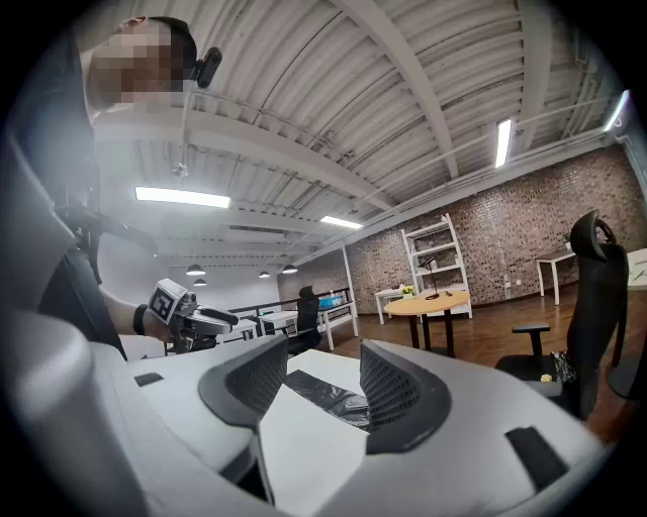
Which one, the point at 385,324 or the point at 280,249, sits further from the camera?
the point at 280,249

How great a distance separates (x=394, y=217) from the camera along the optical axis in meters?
3.833

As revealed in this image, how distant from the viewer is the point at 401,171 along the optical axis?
2.594 m

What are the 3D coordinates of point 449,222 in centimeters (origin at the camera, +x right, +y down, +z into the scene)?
(235.1, -73.2, 237.8)

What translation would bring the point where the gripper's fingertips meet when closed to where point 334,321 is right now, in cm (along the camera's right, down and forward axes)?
(25.5, 169.4, 409.9)

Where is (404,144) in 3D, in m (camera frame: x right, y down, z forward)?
(1.290, -1.894, 1.952)

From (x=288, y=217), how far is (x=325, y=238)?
2017 millimetres

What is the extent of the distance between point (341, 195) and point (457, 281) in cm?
321.6

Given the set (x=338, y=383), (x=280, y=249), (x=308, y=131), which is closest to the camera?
(x=338, y=383)

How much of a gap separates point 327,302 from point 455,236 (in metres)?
2.813

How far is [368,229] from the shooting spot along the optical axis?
445.1 centimetres

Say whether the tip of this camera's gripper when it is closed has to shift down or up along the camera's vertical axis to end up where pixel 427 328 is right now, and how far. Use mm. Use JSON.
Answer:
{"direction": "down", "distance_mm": 854}

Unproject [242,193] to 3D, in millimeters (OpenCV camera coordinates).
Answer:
(-1527, -1244, 2452)

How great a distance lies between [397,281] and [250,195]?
3.965 meters

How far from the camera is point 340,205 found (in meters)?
3.585

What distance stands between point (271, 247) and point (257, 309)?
2.618m

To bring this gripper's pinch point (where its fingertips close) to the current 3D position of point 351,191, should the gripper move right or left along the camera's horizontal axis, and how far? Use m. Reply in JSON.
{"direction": "right", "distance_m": 0.471}

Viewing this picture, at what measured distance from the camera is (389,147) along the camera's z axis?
6.604ft

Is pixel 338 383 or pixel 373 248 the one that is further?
pixel 373 248

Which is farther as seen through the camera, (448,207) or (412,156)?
(448,207)

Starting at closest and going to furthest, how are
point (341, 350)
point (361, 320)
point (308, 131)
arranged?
point (308, 131)
point (341, 350)
point (361, 320)

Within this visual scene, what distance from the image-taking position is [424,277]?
327.7 cm

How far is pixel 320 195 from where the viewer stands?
10.039 feet

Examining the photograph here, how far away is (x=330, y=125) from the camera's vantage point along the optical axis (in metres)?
1.561

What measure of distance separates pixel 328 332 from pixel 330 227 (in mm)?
3004

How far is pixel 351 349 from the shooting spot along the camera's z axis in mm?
2404

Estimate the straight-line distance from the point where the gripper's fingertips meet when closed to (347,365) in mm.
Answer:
672
